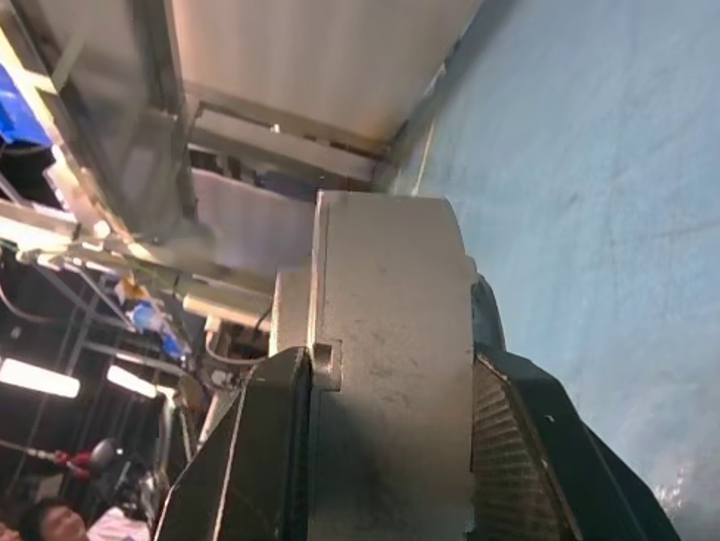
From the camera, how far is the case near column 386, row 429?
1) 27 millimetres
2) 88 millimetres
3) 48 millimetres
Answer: 2) 88 millimetres
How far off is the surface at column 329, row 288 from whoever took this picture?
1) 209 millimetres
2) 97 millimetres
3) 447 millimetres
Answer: 2) 97 millimetres
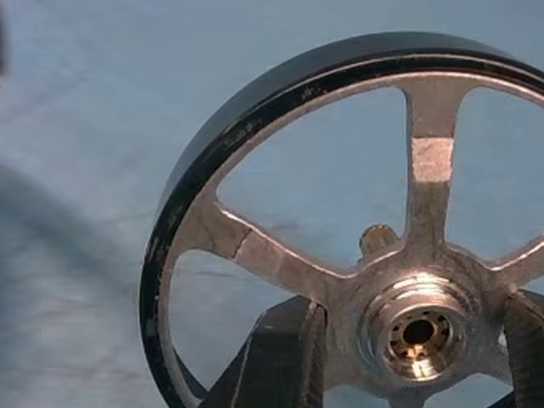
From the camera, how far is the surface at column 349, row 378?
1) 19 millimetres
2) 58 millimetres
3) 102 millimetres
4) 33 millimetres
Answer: 3) 102 millimetres
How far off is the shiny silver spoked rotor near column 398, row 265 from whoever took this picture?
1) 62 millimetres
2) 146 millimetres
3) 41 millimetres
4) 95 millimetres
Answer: 4) 95 millimetres
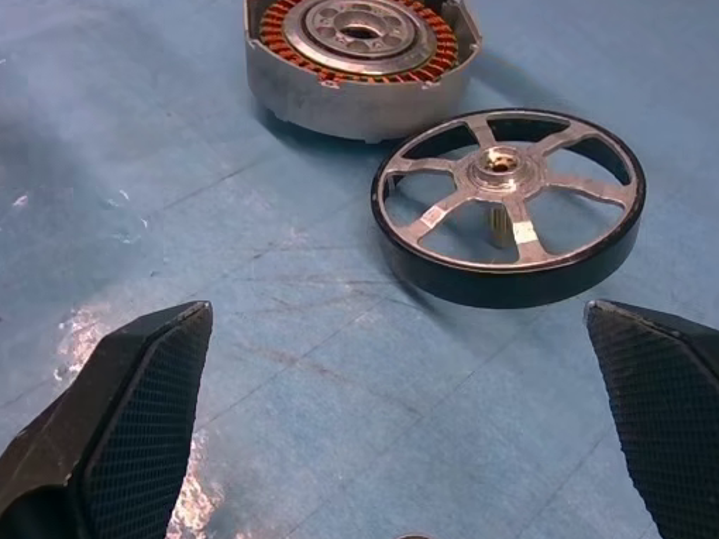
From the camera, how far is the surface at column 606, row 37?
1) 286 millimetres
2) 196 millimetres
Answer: 1) 286 millimetres
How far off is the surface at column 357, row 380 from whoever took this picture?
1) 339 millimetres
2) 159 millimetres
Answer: 2) 159 millimetres
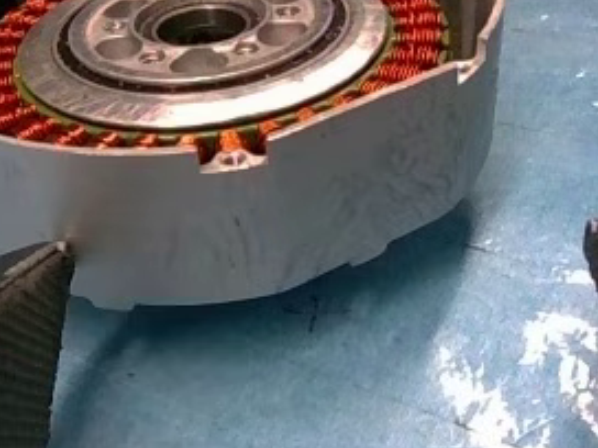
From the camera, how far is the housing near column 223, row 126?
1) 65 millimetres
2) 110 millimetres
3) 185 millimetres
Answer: 2) 110 millimetres
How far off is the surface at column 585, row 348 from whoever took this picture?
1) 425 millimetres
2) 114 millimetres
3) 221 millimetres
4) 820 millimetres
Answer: 2) 114 millimetres
